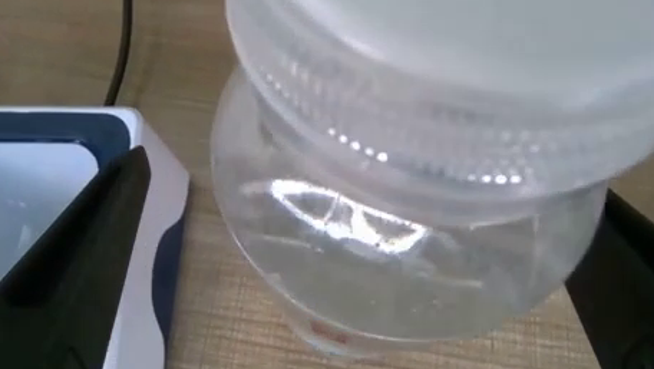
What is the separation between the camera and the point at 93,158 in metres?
0.173

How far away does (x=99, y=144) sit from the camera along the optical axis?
0.570ft

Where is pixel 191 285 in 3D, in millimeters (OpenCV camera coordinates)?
(-69, 51, 235)

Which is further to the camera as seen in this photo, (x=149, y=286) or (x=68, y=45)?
(x=68, y=45)

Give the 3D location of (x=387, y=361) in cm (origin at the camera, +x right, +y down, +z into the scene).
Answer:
(2.9, 8.4, 22.4)

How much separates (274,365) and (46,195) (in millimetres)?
127

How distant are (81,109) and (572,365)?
24.4cm

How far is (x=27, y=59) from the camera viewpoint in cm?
27.8

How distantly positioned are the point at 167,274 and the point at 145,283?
26mm

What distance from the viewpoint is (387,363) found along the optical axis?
0.224 meters

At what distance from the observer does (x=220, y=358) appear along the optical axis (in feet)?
0.731

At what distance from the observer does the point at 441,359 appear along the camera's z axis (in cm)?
22.5

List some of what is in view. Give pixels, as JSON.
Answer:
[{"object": "bottle", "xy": [412, 142]}]

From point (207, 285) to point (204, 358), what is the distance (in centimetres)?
3.5

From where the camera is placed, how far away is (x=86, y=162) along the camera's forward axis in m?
0.173

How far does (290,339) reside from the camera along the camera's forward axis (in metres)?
0.227
